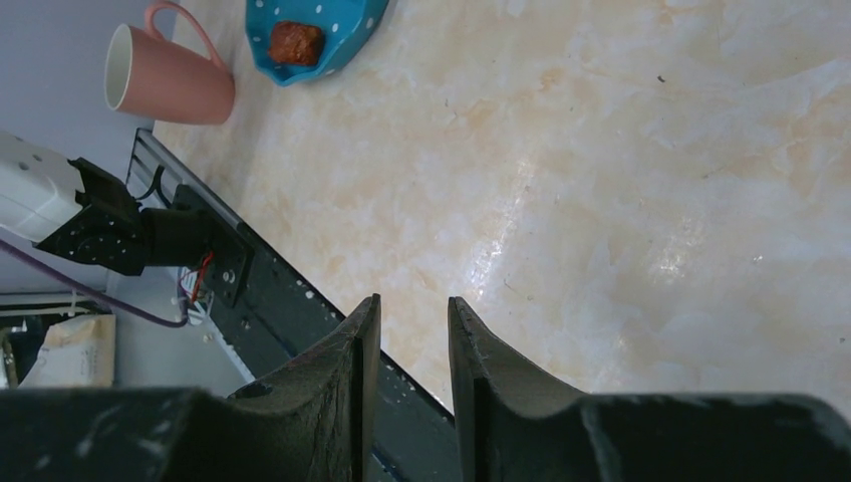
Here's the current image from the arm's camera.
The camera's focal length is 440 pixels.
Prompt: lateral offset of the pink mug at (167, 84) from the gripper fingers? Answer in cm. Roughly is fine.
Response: left: 25 centimeters

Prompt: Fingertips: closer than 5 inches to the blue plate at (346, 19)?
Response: nope

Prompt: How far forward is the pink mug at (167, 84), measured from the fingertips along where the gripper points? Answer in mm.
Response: 307 millimeters

